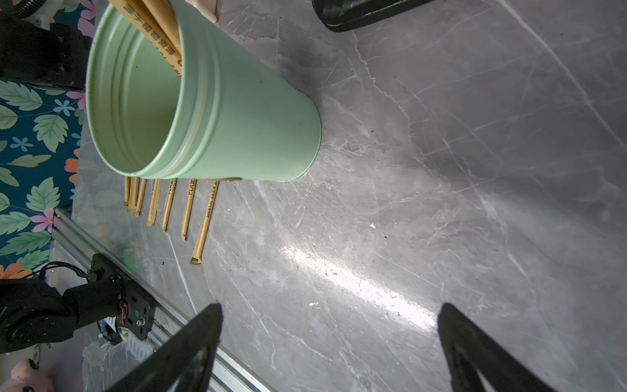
the point at 233,66 vs the straws @ 188,214 farther: straws @ 188,214
direct distance the point at 167,162–the straws @ 188,214 (cm): 25.1
real distance the point at 163,160 to the point at 72,33 (cm): 31.2
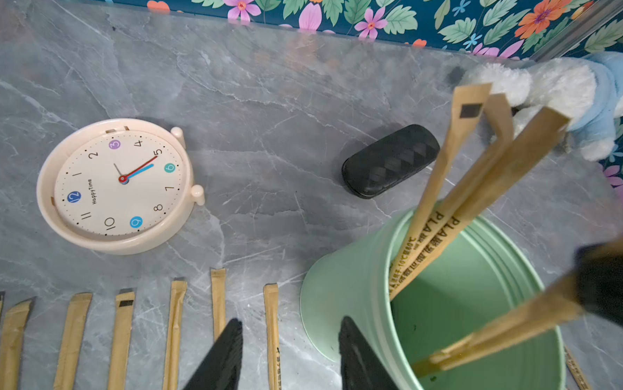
direct distance the point at 205,345–the round cream clock @ 119,184 (cm): 16.3
real distance the point at 261,97 to the point at 487,182 (cm): 30.2
